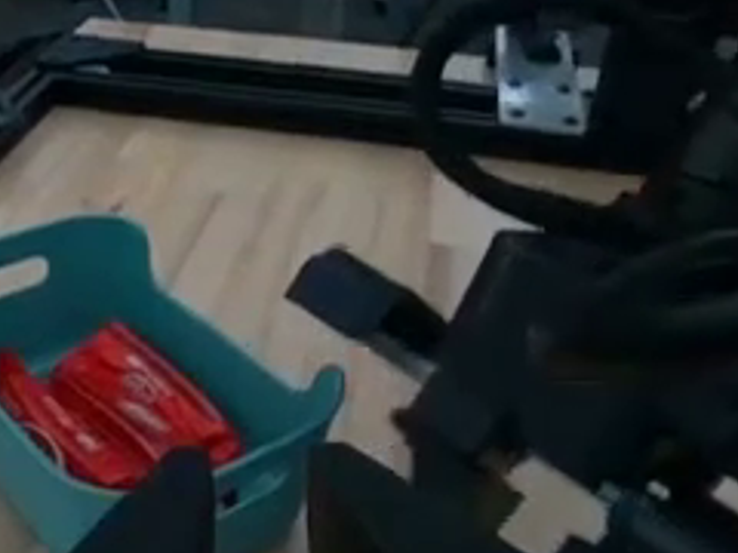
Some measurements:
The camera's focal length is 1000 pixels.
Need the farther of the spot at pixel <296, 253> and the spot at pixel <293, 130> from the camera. I'd go with the spot at pixel <293, 130>.
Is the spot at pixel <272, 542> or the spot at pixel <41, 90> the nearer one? The closer one is the spot at pixel <272, 542>.
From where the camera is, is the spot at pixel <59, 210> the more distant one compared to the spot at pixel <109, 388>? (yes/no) Yes.
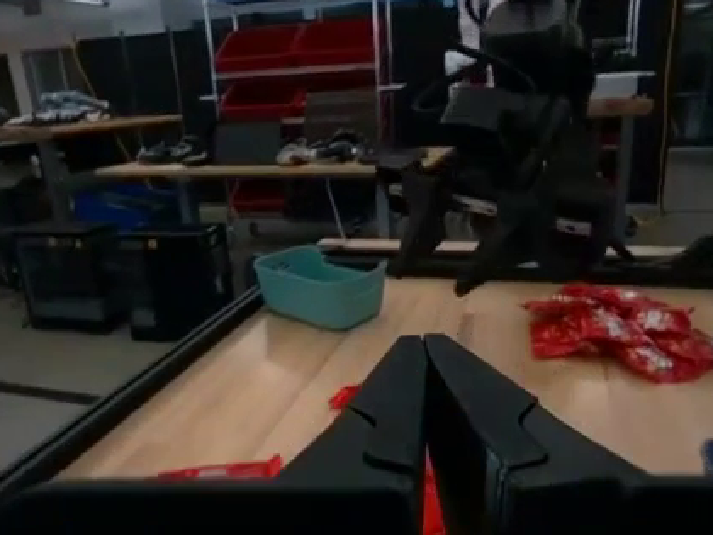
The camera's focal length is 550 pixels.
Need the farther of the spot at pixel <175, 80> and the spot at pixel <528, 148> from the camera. I'd go with the spot at pixel <175, 80>.
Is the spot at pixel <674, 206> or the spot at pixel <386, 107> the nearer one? The closer one is the spot at pixel <386, 107>.
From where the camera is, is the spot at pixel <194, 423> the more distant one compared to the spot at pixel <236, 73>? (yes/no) No.
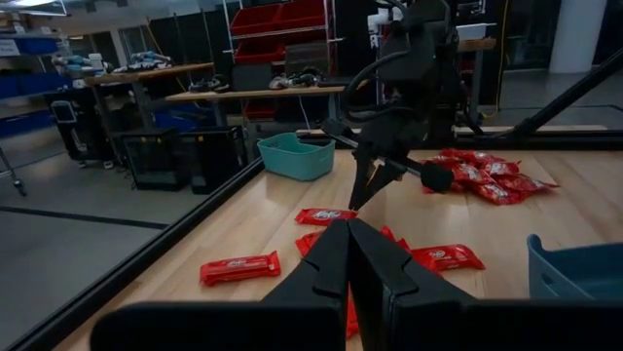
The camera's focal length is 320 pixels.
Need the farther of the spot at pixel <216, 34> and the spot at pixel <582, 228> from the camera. I'd go with the spot at pixel <216, 34>.
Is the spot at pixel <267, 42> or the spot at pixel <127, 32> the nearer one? The closer one is the spot at pixel <267, 42>.
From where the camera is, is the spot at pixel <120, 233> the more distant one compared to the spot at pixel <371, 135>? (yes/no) Yes.
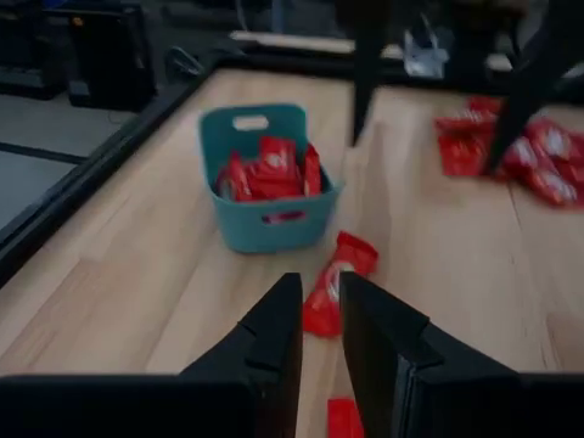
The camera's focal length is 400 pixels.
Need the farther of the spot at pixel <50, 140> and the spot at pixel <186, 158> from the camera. I'd go with the spot at pixel <50, 140>.
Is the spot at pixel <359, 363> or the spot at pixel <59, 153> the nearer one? The closer one is the spot at pixel <359, 363>.
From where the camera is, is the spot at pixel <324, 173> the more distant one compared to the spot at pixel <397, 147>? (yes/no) No.
